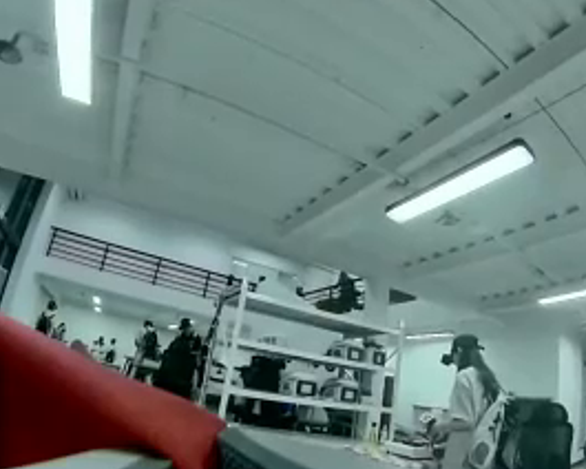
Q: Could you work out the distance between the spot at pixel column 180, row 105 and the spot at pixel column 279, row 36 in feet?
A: Approx. 3.1 ft
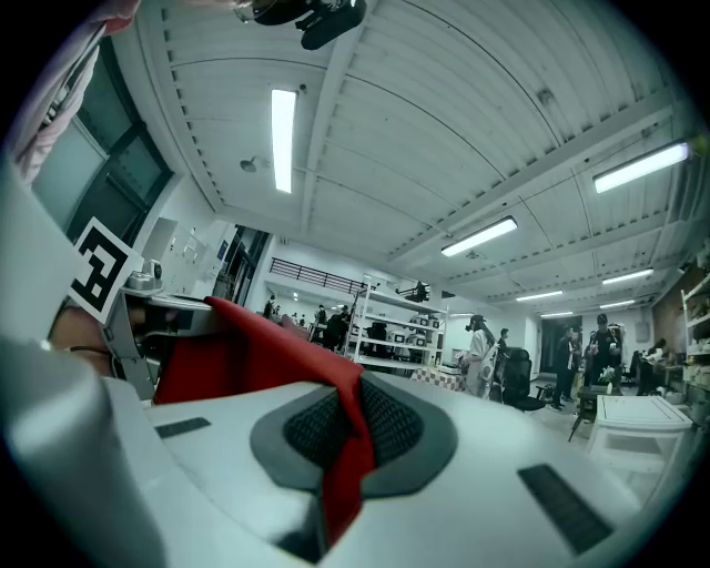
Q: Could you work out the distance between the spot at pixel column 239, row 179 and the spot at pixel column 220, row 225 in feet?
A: Approx. 5.2 ft
